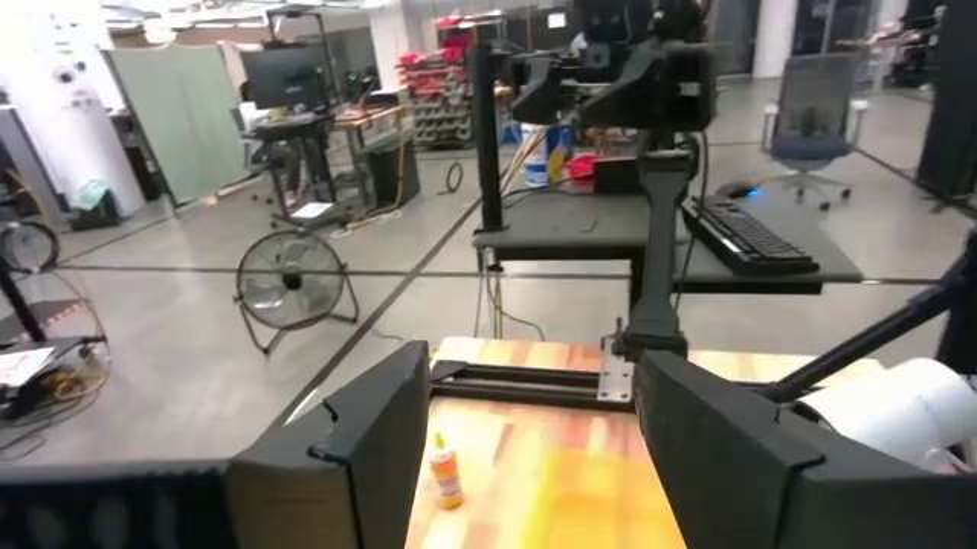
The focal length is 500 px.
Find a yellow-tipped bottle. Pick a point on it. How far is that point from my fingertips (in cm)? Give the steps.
Where the fingertips would meet: pixel (538, 365), depth: about 11.0 cm
Yellow-tipped bottle: pixel (443, 459), depth: about 63.6 cm
Ahead = object depth - fingertip depth = 63.6 - 11.0 = 52.6 cm
Right of the fingertips: about -7.4 cm
Down from the fingertips: about 21.4 cm
Distance = sqrt(ahead^2 + right^2 + down^2) = sqrt(52.6^2 + (-7.4)^2 + 21.4^2) = 57.3 cm
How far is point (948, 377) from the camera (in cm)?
52.0
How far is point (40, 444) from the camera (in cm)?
221.7
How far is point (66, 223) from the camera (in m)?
4.79
